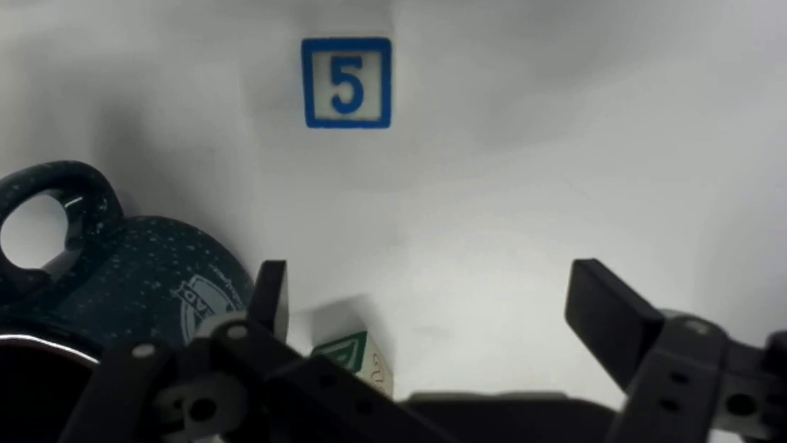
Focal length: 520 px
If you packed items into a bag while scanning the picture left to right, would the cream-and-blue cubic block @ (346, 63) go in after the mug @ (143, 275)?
yes
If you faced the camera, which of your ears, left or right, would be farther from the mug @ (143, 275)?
left
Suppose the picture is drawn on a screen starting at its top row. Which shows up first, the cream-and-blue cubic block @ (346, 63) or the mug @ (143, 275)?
the cream-and-blue cubic block
